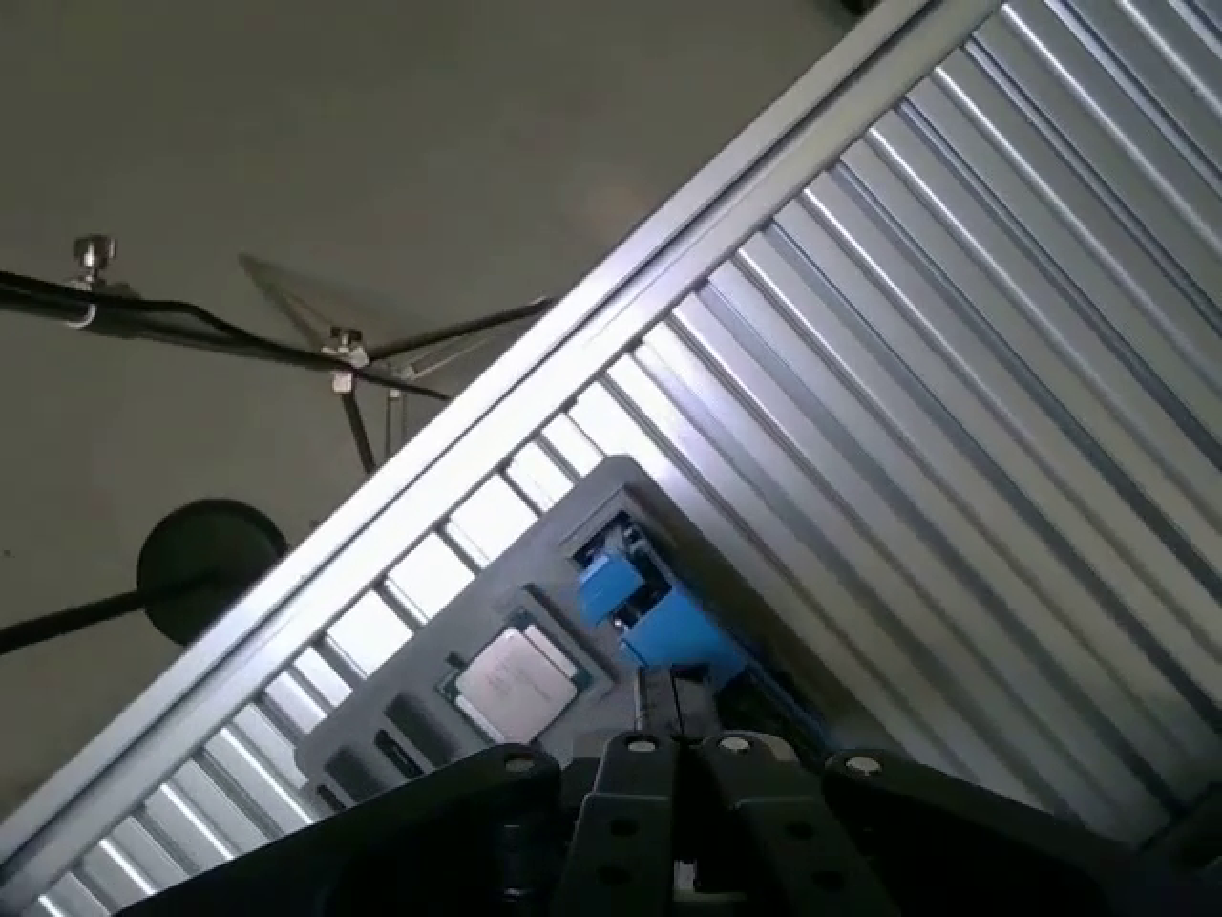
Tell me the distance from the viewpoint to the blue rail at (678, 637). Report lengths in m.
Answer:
About 0.184 m.
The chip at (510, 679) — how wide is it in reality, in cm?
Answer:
About 4.4 cm.
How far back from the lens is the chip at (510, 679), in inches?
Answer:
About 12.9 in.
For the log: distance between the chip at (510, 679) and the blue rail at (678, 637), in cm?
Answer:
About 16.4 cm.
